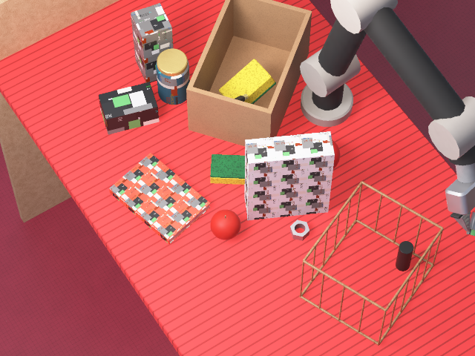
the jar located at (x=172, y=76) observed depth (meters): 3.27
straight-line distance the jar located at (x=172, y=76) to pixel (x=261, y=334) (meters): 0.64
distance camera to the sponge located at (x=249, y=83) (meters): 3.31
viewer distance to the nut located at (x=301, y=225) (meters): 3.20
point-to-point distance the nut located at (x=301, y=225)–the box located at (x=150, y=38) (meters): 0.55
